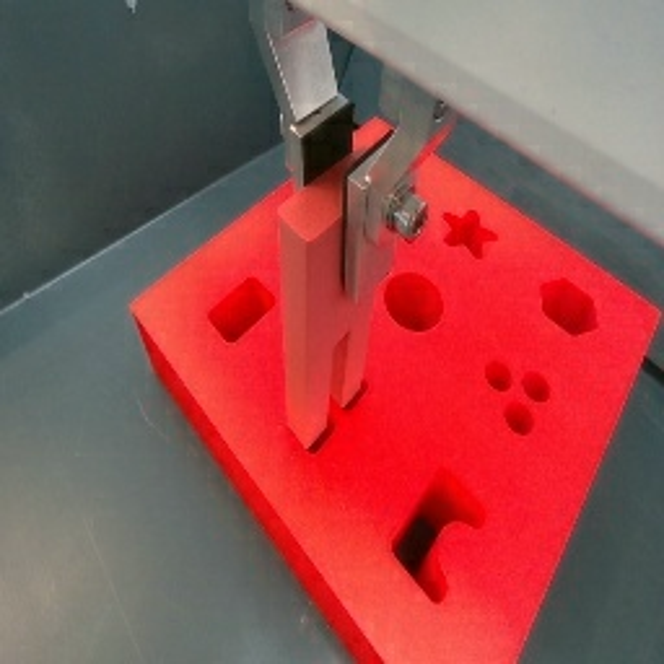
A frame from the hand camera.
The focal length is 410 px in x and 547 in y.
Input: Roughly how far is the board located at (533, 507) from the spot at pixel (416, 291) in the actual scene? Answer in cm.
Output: 11.6 centimeters
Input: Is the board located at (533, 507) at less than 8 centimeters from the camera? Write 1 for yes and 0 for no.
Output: 0
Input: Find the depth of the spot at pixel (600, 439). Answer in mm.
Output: 202 millimeters
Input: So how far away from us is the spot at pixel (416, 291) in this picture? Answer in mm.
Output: 260 millimeters
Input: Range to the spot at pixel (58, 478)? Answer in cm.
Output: 23.4 centimeters
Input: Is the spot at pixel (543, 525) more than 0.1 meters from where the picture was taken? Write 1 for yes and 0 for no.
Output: 1
